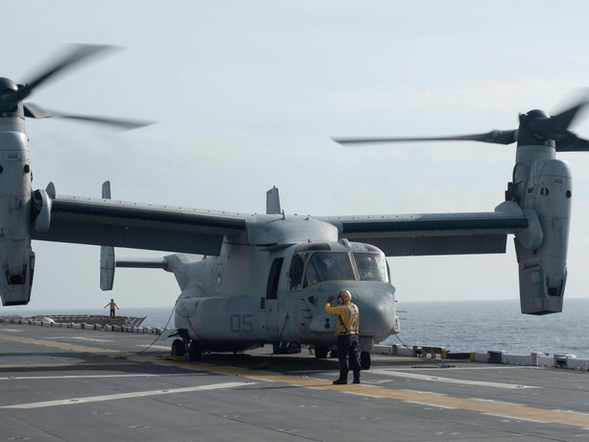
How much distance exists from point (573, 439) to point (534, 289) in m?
17.1

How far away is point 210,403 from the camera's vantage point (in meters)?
15.4

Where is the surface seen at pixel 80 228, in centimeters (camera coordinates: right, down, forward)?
(-591, 19, 2621)

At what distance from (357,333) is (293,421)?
22.7 feet

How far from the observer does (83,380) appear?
64.5ft

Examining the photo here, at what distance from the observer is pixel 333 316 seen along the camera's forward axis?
22.2m

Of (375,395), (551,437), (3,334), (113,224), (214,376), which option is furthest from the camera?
(3,334)

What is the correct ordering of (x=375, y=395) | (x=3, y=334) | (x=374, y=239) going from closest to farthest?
(x=375, y=395)
(x=374, y=239)
(x=3, y=334)

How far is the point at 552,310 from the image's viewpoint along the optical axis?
27.6m

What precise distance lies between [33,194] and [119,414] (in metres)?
10.7

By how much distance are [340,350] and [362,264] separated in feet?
14.0

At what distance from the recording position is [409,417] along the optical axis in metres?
13.3

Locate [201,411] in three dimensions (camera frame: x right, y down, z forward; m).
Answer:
(-1.38, 2.83, 14.12)

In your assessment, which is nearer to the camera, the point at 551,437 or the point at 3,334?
the point at 551,437

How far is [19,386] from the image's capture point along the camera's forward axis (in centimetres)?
1830

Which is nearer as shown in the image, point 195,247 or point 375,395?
point 375,395

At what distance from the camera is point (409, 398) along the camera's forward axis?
1604cm

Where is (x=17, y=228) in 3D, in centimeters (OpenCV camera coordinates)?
(-669, 17, 2287)

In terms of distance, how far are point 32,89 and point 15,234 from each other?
12.2ft

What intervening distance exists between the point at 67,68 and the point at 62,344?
16610 mm

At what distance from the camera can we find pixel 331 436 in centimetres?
1137

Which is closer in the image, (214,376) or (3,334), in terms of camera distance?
(214,376)

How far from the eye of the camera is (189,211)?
2562cm
